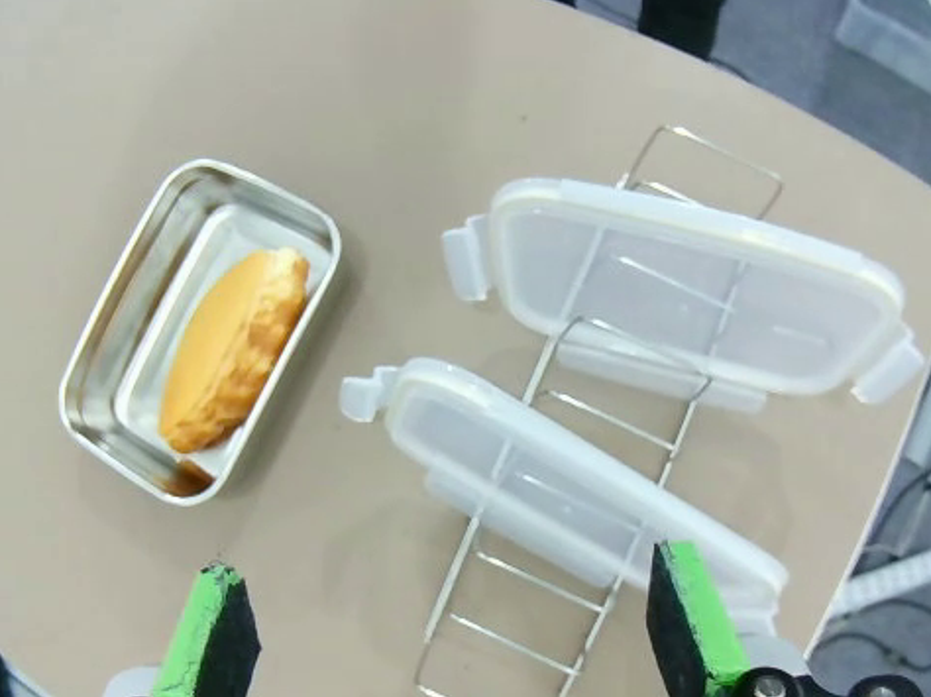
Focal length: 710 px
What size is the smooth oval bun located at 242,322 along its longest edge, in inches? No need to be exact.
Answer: approximately 5 in
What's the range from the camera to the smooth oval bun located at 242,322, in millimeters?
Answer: approximately 398 mm
